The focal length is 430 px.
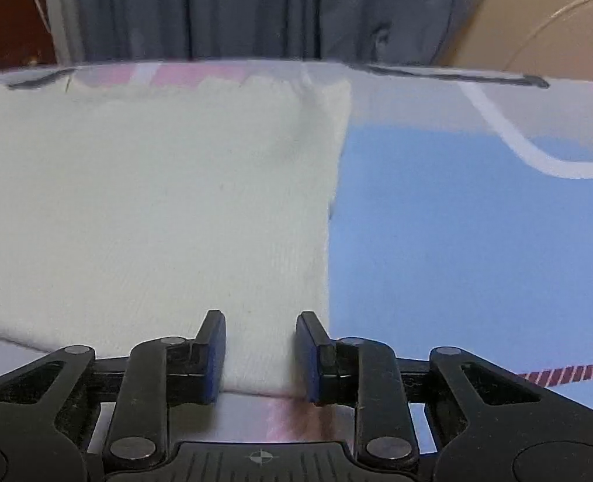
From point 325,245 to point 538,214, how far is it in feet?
0.528

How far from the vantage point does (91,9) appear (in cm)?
107.5

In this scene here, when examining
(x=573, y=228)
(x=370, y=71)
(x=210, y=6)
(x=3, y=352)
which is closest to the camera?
(x=3, y=352)

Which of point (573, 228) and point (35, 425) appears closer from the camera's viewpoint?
point (35, 425)

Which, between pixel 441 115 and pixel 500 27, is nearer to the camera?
pixel 441 115

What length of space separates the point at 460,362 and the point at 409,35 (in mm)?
1225

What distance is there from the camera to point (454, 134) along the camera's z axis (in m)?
0.354

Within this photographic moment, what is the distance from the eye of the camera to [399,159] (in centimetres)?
32.1

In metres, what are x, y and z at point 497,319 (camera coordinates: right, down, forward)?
(0.107, 0.042, 0.213)

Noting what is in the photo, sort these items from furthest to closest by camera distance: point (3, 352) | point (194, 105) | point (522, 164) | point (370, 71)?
point (370, 71) → point (194, 105) → point (522, 164) → point (3, 352)

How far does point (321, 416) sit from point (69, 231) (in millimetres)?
188

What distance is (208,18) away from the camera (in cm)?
113.3

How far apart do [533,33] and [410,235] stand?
4.276 feet

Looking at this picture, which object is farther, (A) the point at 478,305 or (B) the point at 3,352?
(A) the point at 478,305

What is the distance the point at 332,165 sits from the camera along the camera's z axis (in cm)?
30.4

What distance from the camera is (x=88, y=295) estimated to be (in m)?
0.193

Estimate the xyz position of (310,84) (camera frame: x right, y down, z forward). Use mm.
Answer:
(15, -152, 409)

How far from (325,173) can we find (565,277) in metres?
0.174

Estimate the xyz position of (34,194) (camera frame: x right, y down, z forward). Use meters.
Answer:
(-0.186, -0.032, 0.272)

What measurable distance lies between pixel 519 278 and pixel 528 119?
23.2 centimetres

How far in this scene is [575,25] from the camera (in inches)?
43.51

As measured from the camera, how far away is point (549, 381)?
0.603 ft

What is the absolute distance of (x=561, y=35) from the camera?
1137 millimetres
